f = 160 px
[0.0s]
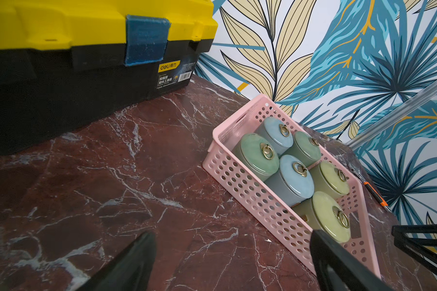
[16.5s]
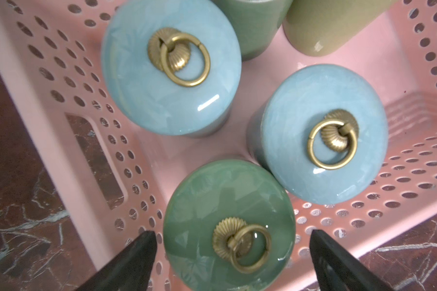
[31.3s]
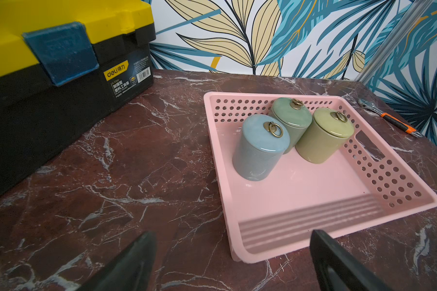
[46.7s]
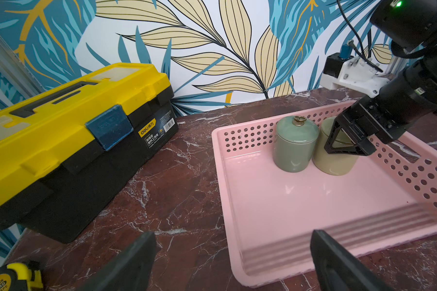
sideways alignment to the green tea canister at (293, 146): 4 inches to the right.
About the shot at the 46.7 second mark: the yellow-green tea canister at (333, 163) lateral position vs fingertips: 8 inches to the right.
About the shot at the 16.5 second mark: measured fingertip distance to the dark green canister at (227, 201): 1 inch.
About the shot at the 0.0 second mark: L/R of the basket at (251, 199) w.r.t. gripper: Right.
